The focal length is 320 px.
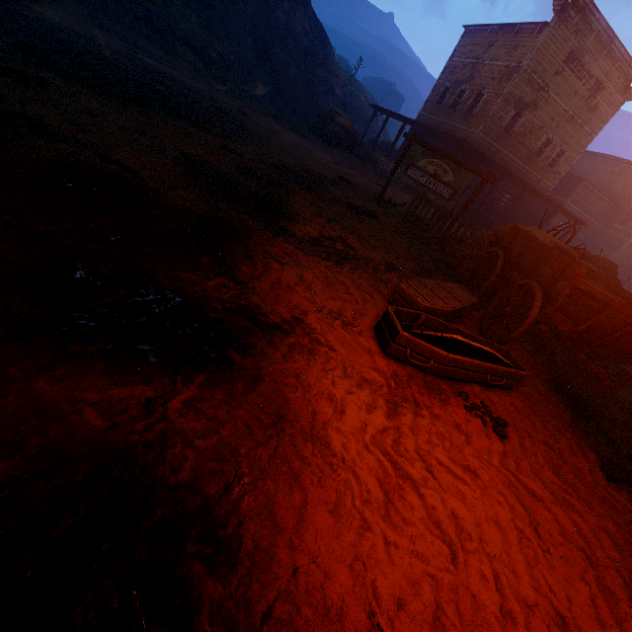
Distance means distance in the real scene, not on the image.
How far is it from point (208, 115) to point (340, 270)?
868 centimetres

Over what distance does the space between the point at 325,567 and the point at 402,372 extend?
6.70ft

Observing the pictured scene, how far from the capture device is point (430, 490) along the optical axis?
228 centimetres

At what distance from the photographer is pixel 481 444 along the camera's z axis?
2986 millimetres

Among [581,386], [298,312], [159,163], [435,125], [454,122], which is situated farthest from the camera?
[435,125]

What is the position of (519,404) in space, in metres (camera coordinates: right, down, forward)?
(2.56, 1.11, 3.97)

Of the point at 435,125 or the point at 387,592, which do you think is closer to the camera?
the point at 387,592

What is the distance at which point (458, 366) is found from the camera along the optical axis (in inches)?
140

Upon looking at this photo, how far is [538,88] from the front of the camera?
818 inches

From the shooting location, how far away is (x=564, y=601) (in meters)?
2.05

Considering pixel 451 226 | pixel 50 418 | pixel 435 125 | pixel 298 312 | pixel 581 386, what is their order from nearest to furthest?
1. pixel 50 418
2. pixel 298 312
3. pixel 581 386
4. pixel 451 226
5. pixel 435 125

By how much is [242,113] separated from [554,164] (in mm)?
24952

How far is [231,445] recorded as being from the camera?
1.89 m

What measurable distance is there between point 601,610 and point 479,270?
559cm

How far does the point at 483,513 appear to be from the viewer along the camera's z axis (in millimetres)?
2340

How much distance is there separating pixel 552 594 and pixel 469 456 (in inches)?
37.0

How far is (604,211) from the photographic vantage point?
3284cm

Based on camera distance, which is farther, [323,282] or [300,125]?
[300,125]

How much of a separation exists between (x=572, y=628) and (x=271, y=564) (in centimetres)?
198

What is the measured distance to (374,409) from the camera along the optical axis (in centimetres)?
271

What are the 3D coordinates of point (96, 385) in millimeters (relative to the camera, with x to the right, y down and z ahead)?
(-1267, 401, 1822)

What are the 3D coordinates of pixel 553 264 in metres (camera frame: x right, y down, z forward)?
(3.55, -0.78, 4.73)

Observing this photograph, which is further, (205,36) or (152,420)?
(205,36)
